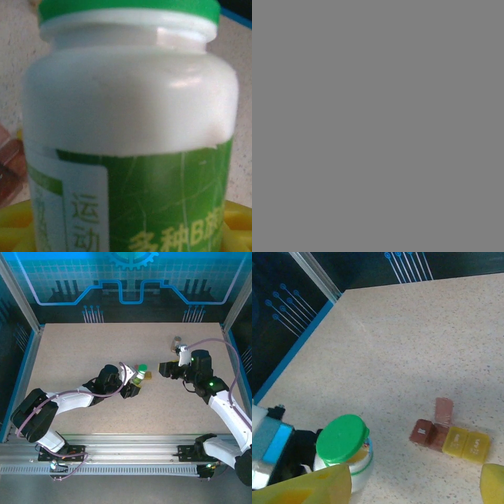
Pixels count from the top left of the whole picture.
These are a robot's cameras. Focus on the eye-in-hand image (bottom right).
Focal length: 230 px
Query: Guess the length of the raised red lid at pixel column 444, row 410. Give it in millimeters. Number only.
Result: 41
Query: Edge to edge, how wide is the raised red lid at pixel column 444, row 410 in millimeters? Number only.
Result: 28
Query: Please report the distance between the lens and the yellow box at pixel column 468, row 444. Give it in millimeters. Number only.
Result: 305
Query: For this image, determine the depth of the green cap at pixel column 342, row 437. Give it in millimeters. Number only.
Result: 164
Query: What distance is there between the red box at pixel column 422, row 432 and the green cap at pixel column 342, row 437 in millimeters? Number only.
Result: 196
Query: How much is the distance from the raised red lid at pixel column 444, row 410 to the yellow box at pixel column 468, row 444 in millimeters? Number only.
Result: 61
